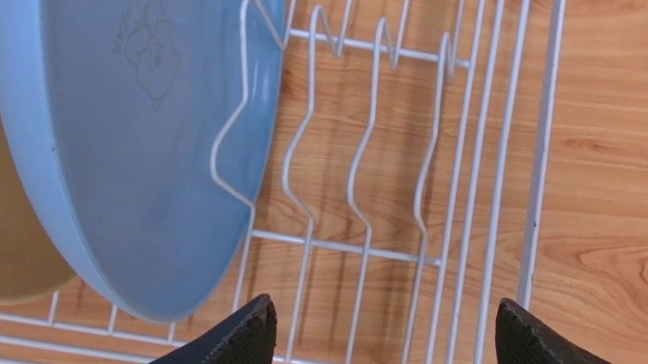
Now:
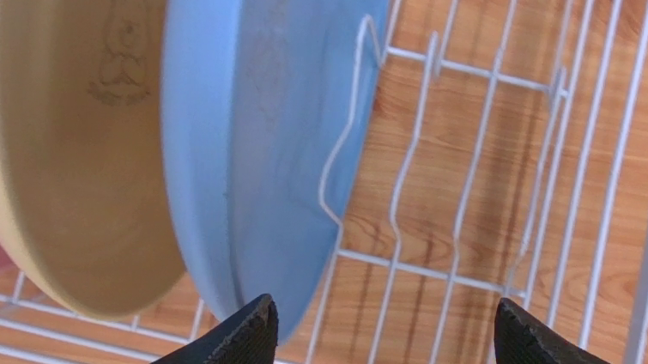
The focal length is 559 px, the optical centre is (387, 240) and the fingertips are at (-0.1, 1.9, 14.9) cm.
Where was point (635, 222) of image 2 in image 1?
[550, 188]
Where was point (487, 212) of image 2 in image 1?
[403, 186]
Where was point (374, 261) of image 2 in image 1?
[294, 241]
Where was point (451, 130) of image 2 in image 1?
[362, 109]
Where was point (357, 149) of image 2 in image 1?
[266, 131]
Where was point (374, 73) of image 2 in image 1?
[277, 55]
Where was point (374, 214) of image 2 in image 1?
[290, 195]
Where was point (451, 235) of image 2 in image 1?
[368, 211]
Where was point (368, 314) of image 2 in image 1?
[290, 294]
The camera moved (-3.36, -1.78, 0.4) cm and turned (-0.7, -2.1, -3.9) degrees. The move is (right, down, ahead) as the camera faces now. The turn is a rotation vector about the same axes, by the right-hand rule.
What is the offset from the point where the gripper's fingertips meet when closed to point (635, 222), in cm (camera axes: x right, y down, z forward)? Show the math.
Same point in image 1: (550, 188)
Lens distortion: small
With the camera's turn undone = (550, 188) rotated by (0.7, 2.1, 3.9) degrees = (576, 193)
Shift in x = 576 - 635 = -59 px
Pixels from centre = 576 - 387 = 189 px
Depth = (focal length * move right - pixels from centre * move ahead) / shift = (559 * (-3.36) - 189 * 0.4) / (-59) = (-1878.24 - 75.6) / (-59) = -1953.84 / (-59) = 33.1 cm
Right of the camera: about 14.9 cm
Down from the camera: about -1.1 cm
From the fingertips = (right, down, depth) - fingertips = (14.9, -1.1, 33.1) - (-0.1, 1.9, 14.9) = (15.0, -3.0, 18.2) cm
Between the fingers? no
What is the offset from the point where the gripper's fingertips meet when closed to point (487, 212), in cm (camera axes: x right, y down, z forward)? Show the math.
Same point in image 1: (403, 186)
Lens distortion: small
With the camera's turn undone = (403, 186) rotated by (0.7, 2.1, 3.9) degrees = (427, 181)
Shift in x = 427 - 487 = -60 px
Pixels from centre = 427 - 387 = 40 px
Depth = (focal length * move right - pixels from centre * move ahead) / shift = (559 * (-3.36) - 40 * 0.4) / (-60) = (-1878.24 - 16) / (-60) = -1894.24 / (-60) = 31.6 cm
Right of the camera = (x - centre x) * depth / focal length = (487 - 387) * 31.6 / 559 = 5.7 cm
Down from the camera = (y - centre y) * depth / focal length = (212 - 240) * 31.6 / 559 = -1.6 cm
From the fingertips = (right, down, depth) - fingertips = (5.7, -1.6, 31.6) - (-0.1, 1.9, 14.9) = (5.8, -3.5, 16.7) cm
Between the fingers? no
